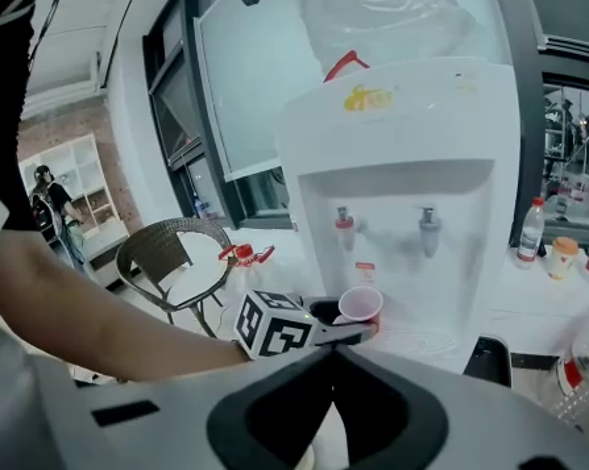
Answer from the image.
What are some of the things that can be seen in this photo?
A water dispenser, a cup, a cube with black-and-white markers, bottles, a woven chair, shelves, windows and a person in the background are in view.
At what distance from the camera does the cup located at (361, 304) appear?
0.321 m
Measure the straight-line distance from the spot at pixel (282, 311) to the cup located at (361, 304).
0.173 m
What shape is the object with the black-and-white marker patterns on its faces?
A cube
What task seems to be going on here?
Someone seems to be using a gripper to handle a cup at a water dispenser, probably to fill it or take it away.
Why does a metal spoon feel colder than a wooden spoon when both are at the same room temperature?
Metal conducts heat away from your hand faster than wood does.
closest to cam between the spot at pixel (282, 311) and the spot at pixel (443, 341)?
the spot at pixel (282, 311)
